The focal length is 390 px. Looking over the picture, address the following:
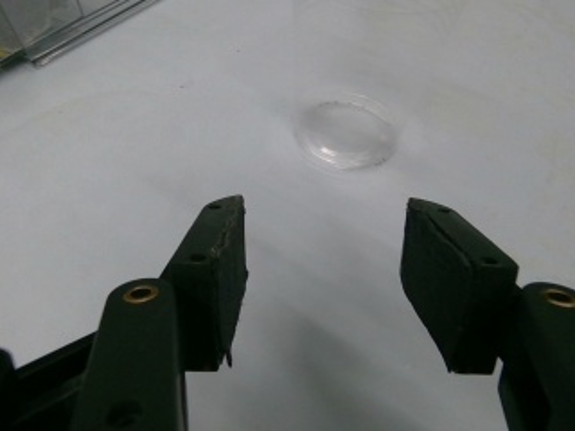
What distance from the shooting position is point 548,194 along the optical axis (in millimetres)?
172

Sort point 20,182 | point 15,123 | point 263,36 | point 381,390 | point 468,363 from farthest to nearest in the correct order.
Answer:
1. point 263,36
2. point 15,123
3. point 20,182
4. point 381,390
5. point 468,363

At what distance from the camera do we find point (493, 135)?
193mm

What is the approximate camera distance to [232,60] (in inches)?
8.63

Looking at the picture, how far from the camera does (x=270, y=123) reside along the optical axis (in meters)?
0.191

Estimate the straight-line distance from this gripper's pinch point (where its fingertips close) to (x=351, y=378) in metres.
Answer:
0.048

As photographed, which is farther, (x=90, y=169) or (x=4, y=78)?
(x=4, y=78)

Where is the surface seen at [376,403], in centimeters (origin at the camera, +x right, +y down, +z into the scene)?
(2.8, 5.8, 12.0)

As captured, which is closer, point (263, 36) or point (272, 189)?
point (272, 189)

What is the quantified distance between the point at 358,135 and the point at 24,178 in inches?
5.84

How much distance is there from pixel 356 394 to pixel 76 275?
0.105 m

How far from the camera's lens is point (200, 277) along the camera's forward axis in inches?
2.83

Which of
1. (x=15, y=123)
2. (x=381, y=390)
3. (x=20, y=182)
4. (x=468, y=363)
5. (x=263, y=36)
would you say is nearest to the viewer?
(x=468, y=363)

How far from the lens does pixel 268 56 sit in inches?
8.78

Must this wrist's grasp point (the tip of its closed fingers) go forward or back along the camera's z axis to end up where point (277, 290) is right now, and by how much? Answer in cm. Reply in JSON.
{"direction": "forward", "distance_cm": 2.8}

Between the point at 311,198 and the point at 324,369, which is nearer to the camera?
the point at 324,369

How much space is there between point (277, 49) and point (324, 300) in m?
0.156

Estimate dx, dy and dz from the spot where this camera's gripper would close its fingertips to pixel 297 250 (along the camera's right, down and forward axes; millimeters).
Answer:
(-6, 7, 38)

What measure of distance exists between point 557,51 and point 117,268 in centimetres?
28.2

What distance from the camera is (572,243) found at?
158 millimetres

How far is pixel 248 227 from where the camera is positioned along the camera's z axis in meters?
0.155

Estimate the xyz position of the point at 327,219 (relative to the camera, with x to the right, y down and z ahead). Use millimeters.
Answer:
(16, 2, 159)

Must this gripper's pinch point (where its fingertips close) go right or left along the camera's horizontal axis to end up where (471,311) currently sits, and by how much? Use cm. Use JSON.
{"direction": "right", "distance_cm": 2.4}

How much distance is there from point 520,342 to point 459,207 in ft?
0.357

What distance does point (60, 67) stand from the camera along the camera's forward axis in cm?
20.9

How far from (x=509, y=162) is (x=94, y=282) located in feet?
0.609

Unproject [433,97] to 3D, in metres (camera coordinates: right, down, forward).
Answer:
(0.079, -0.063, 0.209)
